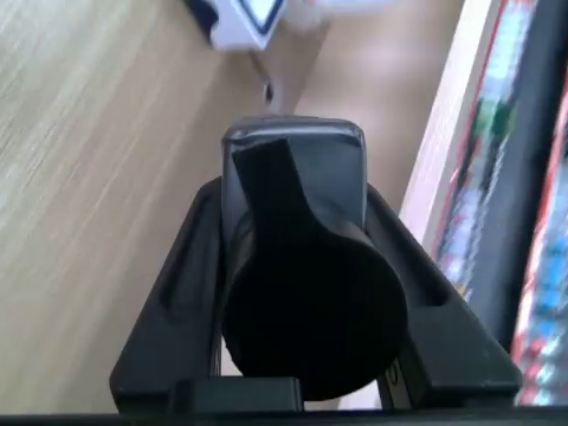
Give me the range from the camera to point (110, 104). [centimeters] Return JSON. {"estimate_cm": 33.1}
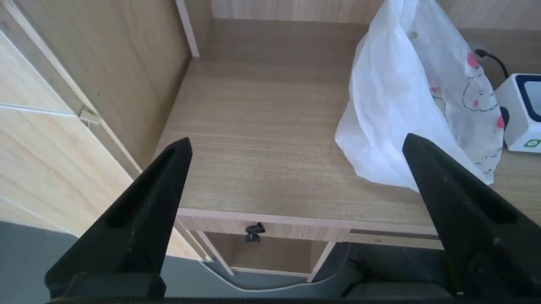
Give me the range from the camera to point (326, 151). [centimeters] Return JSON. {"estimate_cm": 43.9}
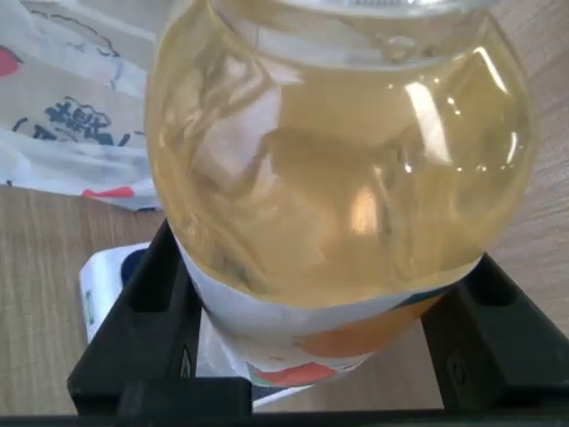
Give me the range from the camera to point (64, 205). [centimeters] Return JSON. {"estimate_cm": 23.0}
